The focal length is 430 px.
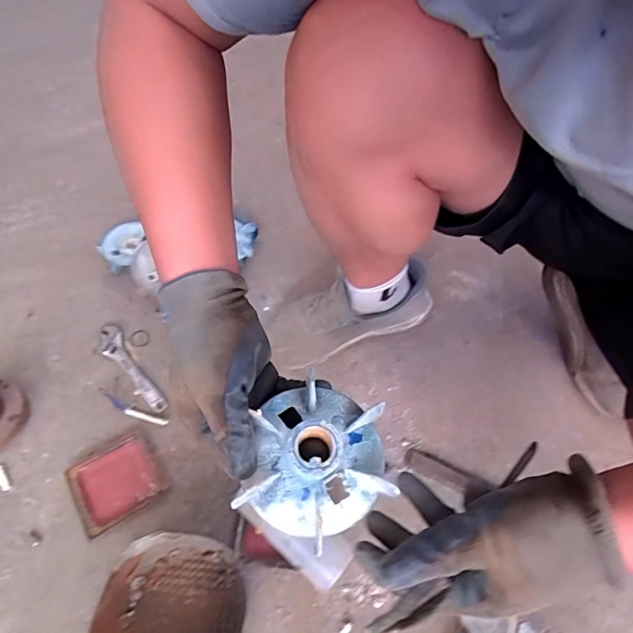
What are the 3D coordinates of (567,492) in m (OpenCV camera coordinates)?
(0.164, 0.115, 0.279)

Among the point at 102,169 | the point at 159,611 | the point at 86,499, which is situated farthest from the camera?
the point at 102,169

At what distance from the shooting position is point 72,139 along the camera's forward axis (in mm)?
1137

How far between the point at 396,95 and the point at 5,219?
0.992 meters

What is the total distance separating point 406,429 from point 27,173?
40.99 inches

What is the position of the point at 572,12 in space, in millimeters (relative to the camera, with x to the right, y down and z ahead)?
(117, -138, 195)

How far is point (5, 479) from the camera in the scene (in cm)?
63.6

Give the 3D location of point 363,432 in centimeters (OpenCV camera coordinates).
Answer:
(3.6, 8.9, 32.9)

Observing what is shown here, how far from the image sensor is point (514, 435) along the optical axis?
27.67 inches

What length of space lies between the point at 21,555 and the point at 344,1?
741mm

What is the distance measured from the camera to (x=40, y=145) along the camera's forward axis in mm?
1107

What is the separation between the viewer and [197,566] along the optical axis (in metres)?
0.582

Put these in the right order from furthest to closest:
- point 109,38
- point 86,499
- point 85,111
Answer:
1. point 85,111
2. point 86,499
3. point 109,38

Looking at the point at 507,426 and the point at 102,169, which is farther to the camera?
the point at 102,169

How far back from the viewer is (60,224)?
93.5 cm

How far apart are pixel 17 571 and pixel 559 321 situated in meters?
0.920

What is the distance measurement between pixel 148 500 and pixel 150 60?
564mm

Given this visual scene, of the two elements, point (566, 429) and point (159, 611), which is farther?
point (566, 429)

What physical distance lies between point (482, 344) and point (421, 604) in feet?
1.886

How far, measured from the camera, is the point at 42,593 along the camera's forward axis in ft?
1.844

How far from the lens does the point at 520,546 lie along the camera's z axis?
0.864 ft

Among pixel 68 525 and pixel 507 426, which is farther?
pixel 507 426

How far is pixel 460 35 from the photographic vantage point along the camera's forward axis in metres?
0.251
